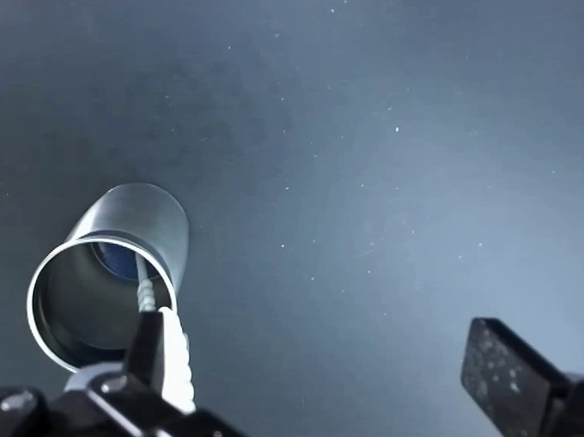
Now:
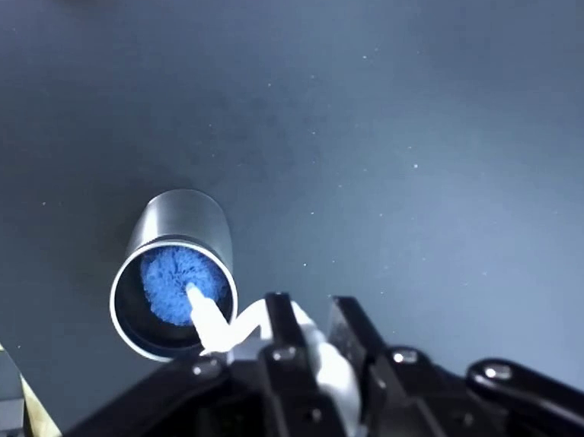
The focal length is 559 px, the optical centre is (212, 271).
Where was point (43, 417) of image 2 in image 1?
hidden
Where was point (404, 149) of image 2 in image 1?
[383, 112]
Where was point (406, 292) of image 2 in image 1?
[395, 271]
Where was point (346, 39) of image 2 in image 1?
out of view
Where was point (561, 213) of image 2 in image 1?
[558, 173]
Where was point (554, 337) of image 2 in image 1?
[559, 310]
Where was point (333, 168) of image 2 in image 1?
[305, 137]
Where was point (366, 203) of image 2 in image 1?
[345, 174]
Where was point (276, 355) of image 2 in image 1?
on the gripper
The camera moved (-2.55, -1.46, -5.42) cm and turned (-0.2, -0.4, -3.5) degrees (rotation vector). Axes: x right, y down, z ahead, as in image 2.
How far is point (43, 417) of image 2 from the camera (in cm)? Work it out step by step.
Match in image 1: hidden, so can't triangulate
Estimated depth ~ 145.6 cm
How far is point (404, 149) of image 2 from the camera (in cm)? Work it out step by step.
Match in image 1: (383, 112)
Lens distortion: small
Without the rotation = (383, 112) rotated by (0.2, 0.4, 3.5) degrees = (397, 120)
Parallax in y = 120 - 149 = -29 px
Pixels from centre = 120 - 271 = -151 px
Depth = (focal length * move down - pixels from centre * move ahead) / parallax = (559 * (-1.46) - (-151) * (-5.42)) / (-29) = (-816.14 - 818.42) / (-29) = -1634.56 / (-29) = 56.4 cm
